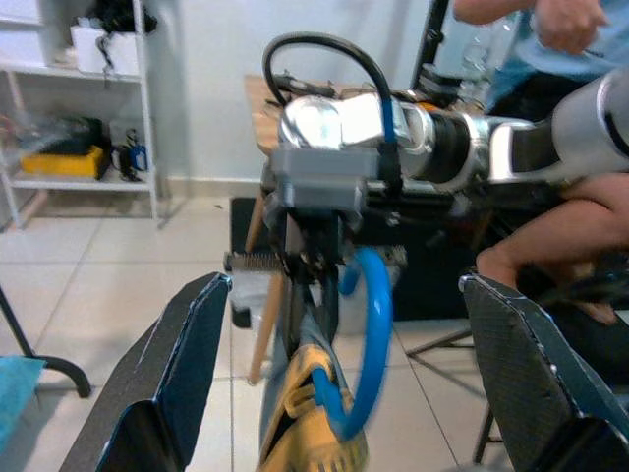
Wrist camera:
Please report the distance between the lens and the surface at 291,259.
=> 0.26 meters
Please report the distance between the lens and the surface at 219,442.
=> 0.95 meters
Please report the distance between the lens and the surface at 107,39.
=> 1.31 meters
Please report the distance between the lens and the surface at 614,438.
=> 0.06 meters
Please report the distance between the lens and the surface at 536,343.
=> 0.08 meters
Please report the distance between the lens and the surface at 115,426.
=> 0.06 meters
